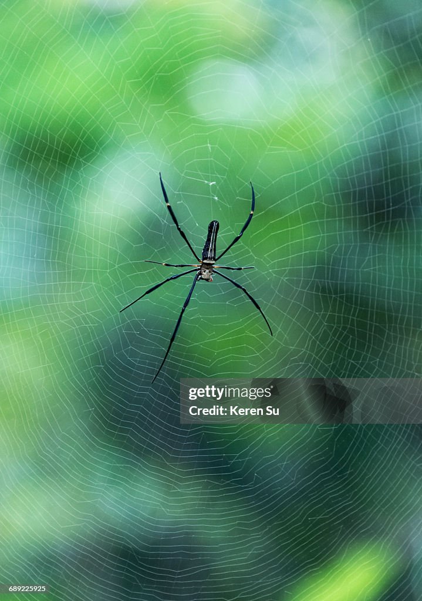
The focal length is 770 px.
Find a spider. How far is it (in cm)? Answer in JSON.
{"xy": [201, 267], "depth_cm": 47.3}
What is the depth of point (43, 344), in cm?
50.3
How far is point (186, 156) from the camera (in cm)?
48.2
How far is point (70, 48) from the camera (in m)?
0.486
